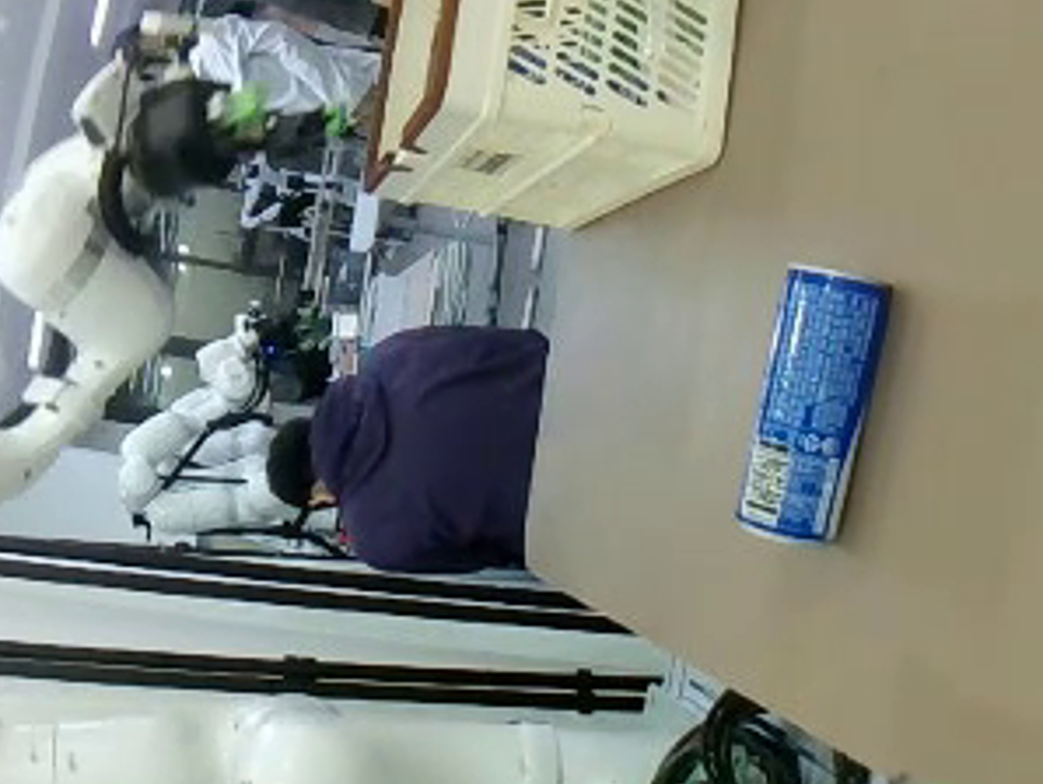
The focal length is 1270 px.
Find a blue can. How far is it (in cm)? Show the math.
Position in the image: (817, 407)
Endpoints: (785, 541), (843, 274)
Span in pixels = √((843 − 785)² + (541 − 274)²) = 273 px
True span ≈ 13.2 cm
Depth = focal length × true span ÷ span in pixels = 1270 × 13.2 ÷ 273 = 61.4 cm
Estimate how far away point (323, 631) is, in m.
1.847
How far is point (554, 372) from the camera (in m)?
1.194
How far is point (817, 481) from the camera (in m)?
0.602
